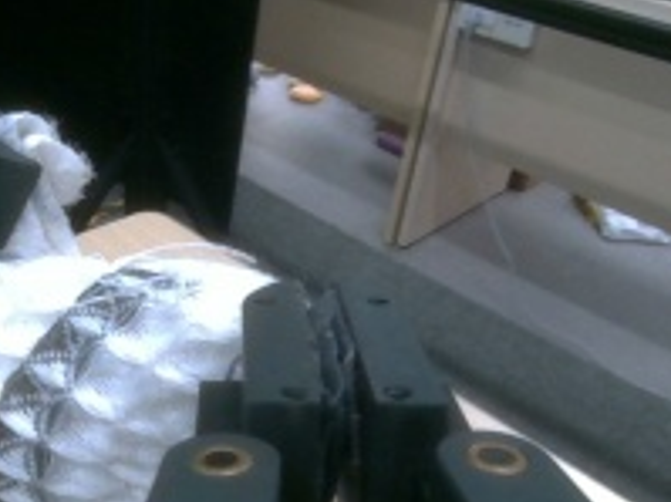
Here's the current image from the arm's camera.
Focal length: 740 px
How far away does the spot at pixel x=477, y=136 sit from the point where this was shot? About 1742 mm
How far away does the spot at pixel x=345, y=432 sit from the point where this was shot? About 82 mm
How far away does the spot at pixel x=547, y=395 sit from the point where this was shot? About 1579 mm
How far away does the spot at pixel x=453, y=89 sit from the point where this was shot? About 1726 mm
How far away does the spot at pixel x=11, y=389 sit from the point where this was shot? About 127 mm
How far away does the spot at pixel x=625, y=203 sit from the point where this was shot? About 1601 mm
